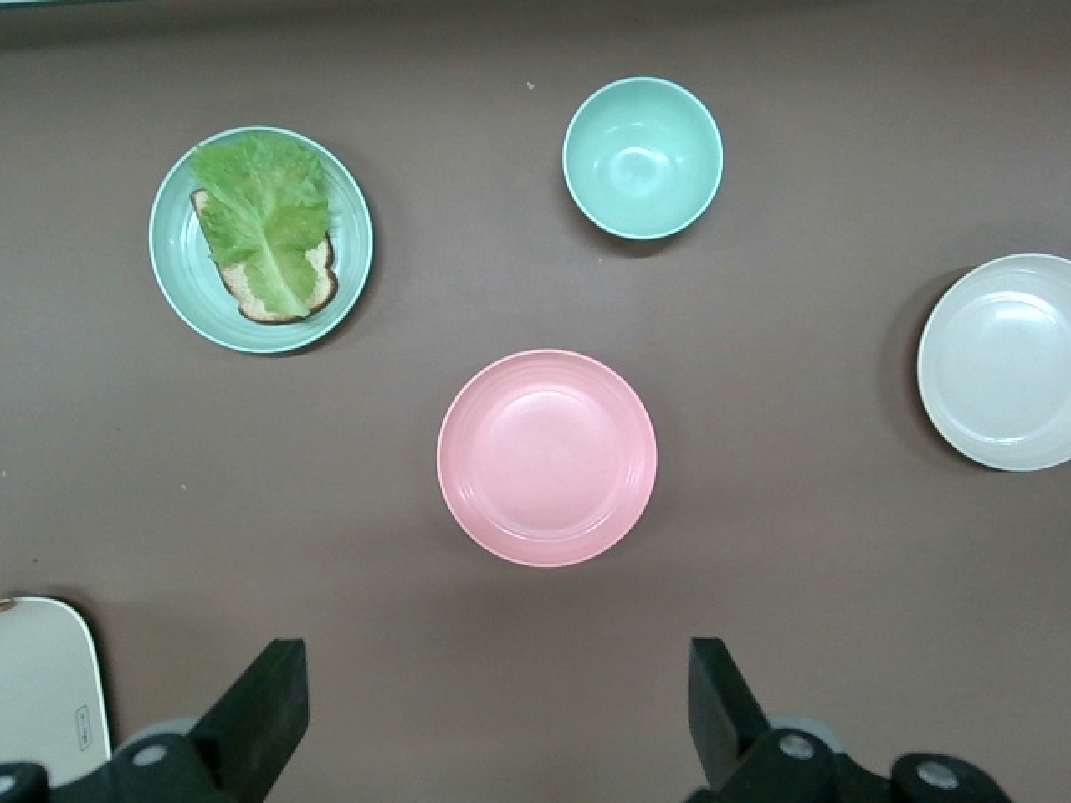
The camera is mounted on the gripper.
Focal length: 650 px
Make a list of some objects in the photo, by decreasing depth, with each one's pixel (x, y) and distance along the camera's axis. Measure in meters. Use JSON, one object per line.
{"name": "white cutting board", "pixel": [52, 708], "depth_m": 0.609}
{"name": "pink plate", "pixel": [546, 457], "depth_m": 0.599}
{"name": "mint green plate", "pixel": [188, 278], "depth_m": 0.587}
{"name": "white plate", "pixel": [994, 357], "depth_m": 0.585}
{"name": "mint green bowl", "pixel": [643, 156], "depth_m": 0.582}
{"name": "bread slice", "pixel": [235, 280], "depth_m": 0.576}
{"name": "green lettuce leaf", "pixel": [266, 206], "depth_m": 0.565}

